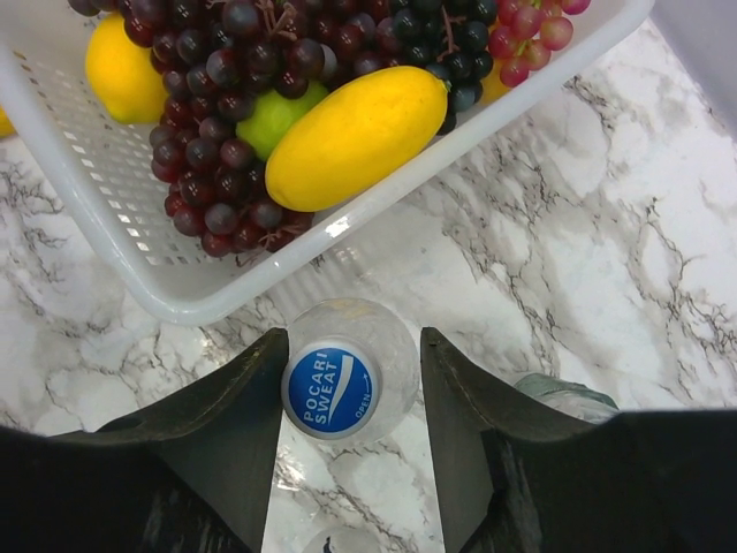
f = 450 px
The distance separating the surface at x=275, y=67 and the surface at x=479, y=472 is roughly 24.5 centimeters.
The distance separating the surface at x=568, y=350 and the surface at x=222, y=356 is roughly 26.2 centimeters.
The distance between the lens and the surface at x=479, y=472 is 6.7 centimeters.
